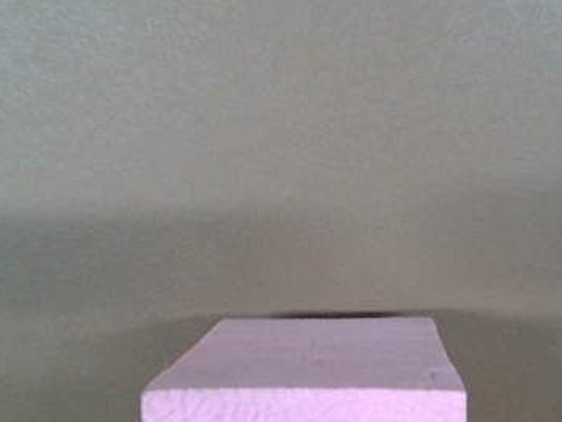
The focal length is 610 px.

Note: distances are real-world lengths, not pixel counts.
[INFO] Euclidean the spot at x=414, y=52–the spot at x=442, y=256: 61 mm
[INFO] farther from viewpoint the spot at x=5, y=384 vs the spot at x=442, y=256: the spot at x=5, y=384
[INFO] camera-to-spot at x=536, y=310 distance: 180 mm
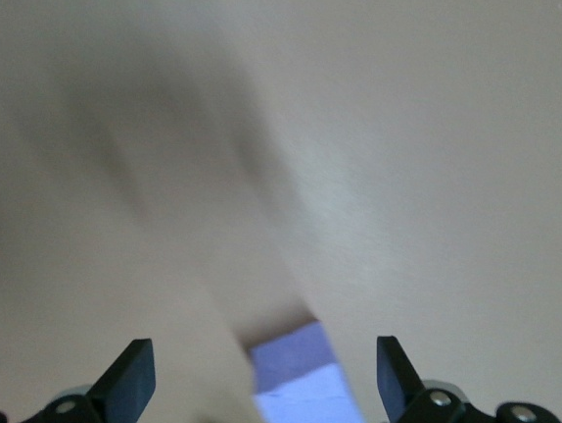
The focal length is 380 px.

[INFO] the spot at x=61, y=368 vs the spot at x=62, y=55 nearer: the spot at x=62, y=55
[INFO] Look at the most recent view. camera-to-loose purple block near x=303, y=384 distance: 257 mm
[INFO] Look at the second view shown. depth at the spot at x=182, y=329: 307 mm
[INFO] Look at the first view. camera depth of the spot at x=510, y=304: 181 mm
